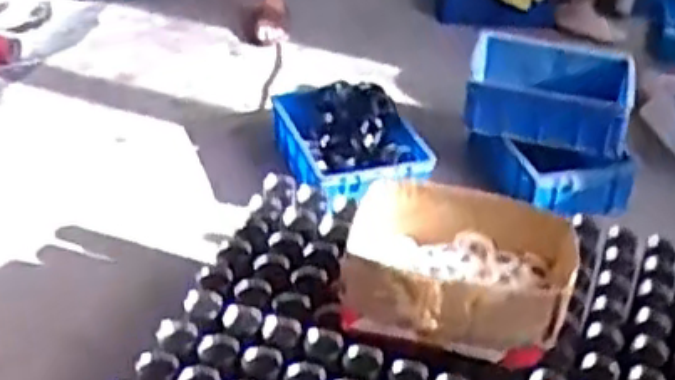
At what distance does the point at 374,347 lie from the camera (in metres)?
1.73

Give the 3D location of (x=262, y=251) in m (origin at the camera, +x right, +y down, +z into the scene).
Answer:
(-0.147, 0.122, 2.009)

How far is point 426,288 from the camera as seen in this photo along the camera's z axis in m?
1.63

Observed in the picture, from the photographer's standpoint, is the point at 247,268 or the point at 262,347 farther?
the point at 247,268

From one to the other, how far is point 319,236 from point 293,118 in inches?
34.82

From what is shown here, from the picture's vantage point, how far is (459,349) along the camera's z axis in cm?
166.1

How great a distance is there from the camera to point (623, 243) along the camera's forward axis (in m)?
2.06

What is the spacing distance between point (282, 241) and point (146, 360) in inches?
16.36

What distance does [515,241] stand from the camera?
72.21 inches

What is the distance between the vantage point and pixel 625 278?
1.94 metres

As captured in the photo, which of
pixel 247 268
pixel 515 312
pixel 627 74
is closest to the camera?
pixel 515 312

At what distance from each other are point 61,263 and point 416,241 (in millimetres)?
925

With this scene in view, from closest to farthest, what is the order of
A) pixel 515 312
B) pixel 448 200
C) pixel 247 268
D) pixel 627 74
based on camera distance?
pixel 515 312
pixel 448 200
pixel 247 268
pixel 627 74

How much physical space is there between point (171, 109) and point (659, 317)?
63.41 inches

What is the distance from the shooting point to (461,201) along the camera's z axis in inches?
72.06

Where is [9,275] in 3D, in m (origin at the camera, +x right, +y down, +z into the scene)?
(-0.744, 0.193, 2.354)

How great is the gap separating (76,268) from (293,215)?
2.065 ft

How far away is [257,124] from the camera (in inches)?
113.75

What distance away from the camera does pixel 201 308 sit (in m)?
1.77

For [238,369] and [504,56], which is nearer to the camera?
[238,369]

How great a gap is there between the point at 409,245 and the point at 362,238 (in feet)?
0.35

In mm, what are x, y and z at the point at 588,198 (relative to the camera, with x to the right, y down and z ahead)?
(639, 22, 2537)
